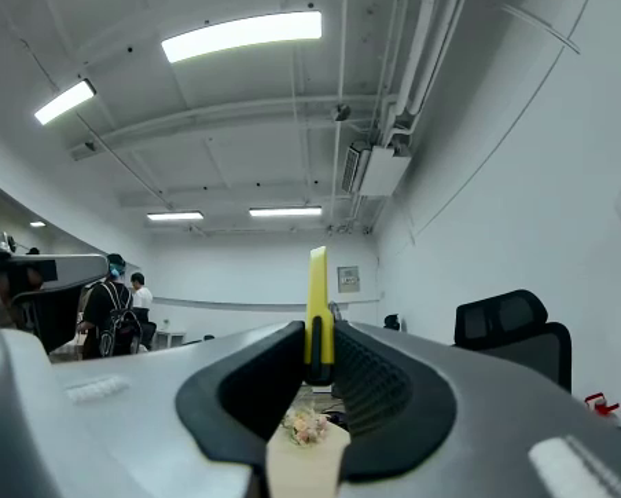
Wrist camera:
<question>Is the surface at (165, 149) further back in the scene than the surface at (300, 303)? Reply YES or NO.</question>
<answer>NO.</answer>
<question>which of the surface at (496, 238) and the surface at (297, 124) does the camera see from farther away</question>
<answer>The surface at (297, 124).</answer>
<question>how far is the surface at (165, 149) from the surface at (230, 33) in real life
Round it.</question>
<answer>Approximately 252 cm.</answer>
